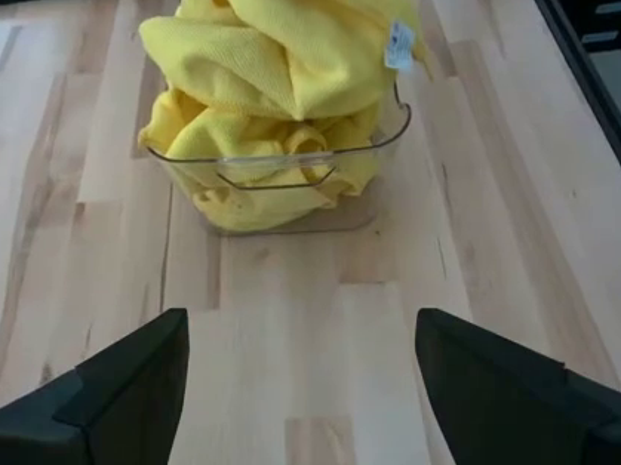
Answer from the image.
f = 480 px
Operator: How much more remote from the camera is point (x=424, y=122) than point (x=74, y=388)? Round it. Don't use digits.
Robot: Fifteen inches
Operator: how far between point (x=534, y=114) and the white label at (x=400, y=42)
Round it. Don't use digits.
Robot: Eight inches
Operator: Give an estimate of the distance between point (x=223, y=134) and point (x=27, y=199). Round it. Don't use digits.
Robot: Nine inches
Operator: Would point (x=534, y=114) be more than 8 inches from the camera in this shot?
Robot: Yes
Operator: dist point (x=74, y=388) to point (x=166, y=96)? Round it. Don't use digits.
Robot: Eleven inches
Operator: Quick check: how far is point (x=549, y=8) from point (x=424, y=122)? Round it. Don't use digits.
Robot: Eight inches
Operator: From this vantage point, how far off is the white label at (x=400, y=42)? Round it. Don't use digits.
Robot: Eleven inches
